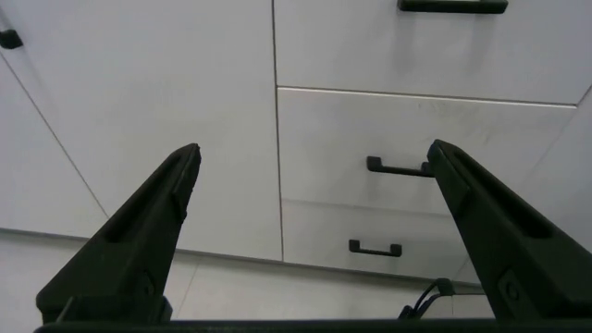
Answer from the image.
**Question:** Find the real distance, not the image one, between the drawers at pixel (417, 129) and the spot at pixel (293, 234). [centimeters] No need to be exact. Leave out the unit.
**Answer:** 31

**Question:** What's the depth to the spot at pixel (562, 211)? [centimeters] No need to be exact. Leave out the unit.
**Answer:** 48

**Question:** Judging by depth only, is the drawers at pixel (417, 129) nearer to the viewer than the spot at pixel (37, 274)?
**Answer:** yes

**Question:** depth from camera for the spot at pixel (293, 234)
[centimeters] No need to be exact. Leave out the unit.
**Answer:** 59

